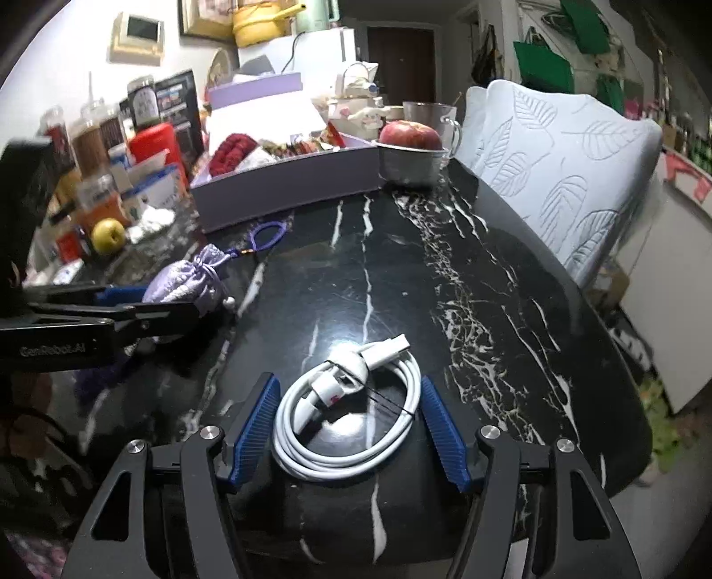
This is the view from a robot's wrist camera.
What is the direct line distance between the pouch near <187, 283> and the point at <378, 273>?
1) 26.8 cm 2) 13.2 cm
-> 2
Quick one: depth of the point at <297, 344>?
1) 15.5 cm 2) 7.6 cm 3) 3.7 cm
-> 1
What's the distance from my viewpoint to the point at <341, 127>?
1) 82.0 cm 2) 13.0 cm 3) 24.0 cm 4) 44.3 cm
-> 4
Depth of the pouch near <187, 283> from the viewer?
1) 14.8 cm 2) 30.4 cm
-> 1
